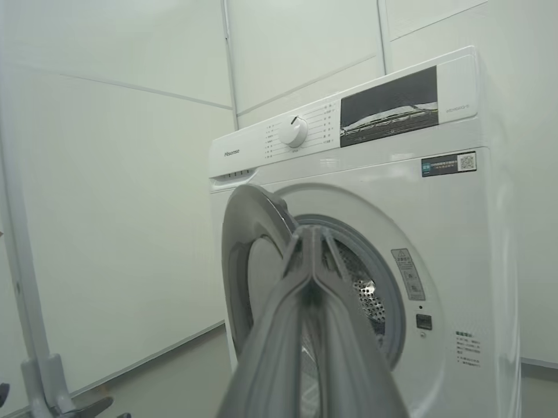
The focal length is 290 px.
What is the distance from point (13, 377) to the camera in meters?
1.021

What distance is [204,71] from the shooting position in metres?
1.517

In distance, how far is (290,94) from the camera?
125.5 cm

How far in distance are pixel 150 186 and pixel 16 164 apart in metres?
0.460

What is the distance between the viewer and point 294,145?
1.608 ft

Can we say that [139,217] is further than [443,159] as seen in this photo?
Yes

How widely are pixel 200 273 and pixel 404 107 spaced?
132.6 centimetres

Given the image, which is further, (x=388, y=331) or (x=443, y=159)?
(x=388, y=331)

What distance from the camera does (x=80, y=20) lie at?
1.174 metres

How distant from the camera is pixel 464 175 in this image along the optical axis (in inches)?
12.87

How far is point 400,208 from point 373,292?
14.5 cm

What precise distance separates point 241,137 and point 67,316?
3.655 ft

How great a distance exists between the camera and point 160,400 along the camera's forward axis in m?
1.047

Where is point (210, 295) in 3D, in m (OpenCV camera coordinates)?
(-0.362, 0.449, 1.486)

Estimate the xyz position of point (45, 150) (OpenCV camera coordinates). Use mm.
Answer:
(-879, -221, 1127)

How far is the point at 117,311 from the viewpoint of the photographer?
1254mm

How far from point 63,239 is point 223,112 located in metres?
0.922

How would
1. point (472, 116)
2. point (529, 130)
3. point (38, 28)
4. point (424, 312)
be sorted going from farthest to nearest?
point (38, 28) → point (529, 130) → point (424, 312) → point (472, 116)

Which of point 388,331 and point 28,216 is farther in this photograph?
point 28,216

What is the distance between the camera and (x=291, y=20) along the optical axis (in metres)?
1.191

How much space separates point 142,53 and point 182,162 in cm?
48.8

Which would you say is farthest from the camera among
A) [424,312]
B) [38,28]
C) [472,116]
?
[38,28]

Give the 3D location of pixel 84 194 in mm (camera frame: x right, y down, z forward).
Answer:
(-801, -58, 1226)
